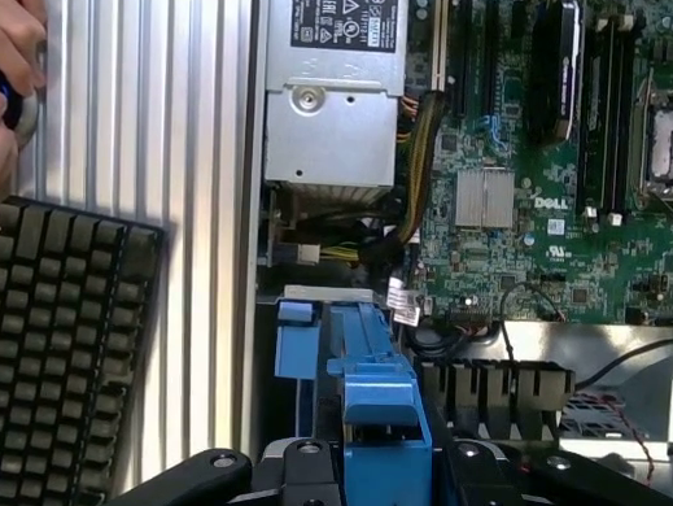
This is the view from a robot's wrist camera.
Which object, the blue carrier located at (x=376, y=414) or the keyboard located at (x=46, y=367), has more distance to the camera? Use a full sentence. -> Between the keyboard located at (x=46, y=367) and the blue carrier located at (x=376, y=414), the one that lies farther from the camera is the keyboard.
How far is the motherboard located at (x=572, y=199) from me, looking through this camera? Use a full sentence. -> The distance between the lens and the motherboard located at (x=572, y=199) is 39.9 centimeters.
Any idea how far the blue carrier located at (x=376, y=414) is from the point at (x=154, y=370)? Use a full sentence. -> A straight line from the blue carrier located at (x=376, y=414) to the point at (x=154, y=370) would be 34.2 centimeters long.
